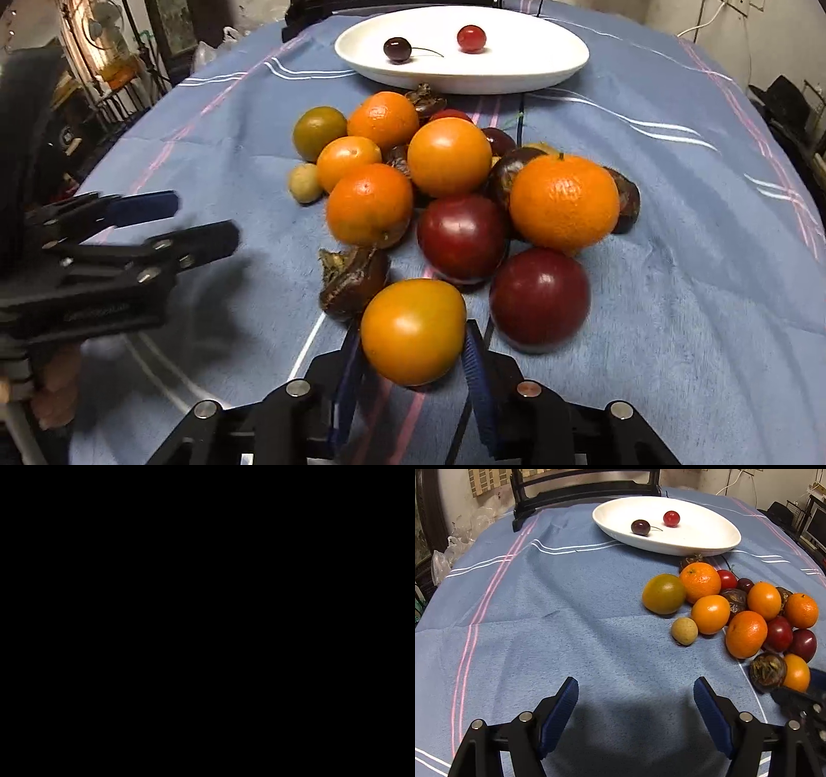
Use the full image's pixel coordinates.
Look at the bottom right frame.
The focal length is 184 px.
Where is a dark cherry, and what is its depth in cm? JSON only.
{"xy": [640, 527], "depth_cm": 23.6}
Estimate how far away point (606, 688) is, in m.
0.131
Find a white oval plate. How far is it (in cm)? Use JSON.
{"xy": [697, 548], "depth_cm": 19.1}
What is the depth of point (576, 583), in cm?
19.5
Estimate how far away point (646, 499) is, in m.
0.327
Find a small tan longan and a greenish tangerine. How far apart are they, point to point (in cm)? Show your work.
Small tan longan: at (683, 630), depth ≈ 14.7 cm
Greenish tangerine: at (663, 593), depth ≈ 15.5 cm
Gap across the image ≈ 3.6 cm
Depth gap = 15.5 - 14.7 = 0.8 cm
Total distance = √(gap across the image² + depth gap²) = √(3.6² + 0.8²) = 3.7 cm
